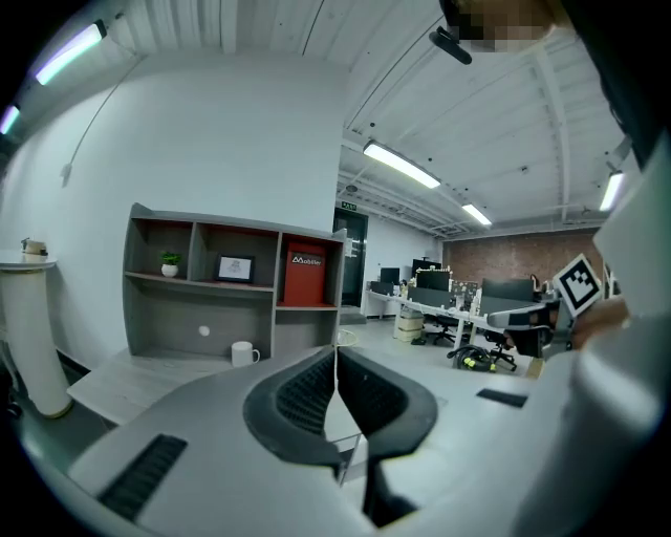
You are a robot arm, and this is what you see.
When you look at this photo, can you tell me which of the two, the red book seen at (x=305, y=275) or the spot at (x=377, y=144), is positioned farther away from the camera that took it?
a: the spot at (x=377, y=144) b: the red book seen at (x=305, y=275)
a
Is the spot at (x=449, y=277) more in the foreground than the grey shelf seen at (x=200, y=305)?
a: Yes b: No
b
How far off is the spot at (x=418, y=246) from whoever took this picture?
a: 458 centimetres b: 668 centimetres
a
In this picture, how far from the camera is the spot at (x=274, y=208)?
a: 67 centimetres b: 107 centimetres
a
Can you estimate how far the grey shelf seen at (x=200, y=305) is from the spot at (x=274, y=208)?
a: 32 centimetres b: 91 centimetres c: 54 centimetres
c
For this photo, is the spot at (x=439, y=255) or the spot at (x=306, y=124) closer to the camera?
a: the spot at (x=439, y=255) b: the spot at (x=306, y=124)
b
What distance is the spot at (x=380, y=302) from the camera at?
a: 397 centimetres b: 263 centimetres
a
